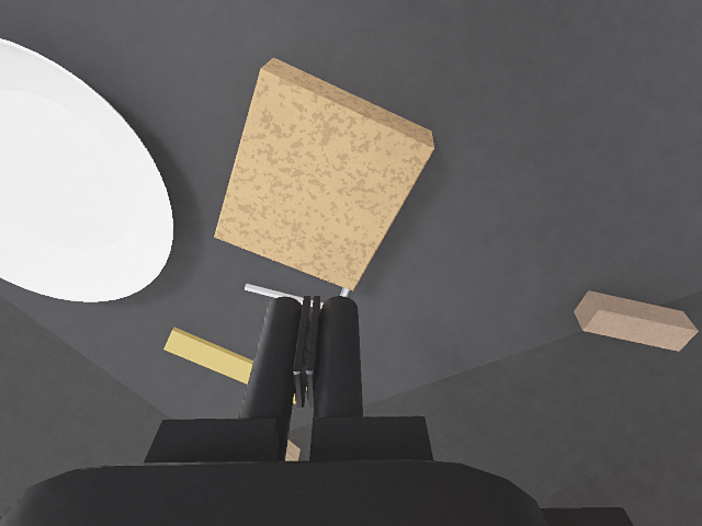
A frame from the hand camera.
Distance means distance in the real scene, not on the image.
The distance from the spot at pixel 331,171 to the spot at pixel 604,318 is 17.2 centimeters.
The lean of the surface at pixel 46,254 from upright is 67 degrees.
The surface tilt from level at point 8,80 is 22 degrees.
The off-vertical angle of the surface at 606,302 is 0 degrees.
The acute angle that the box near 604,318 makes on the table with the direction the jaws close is 11 degrees.
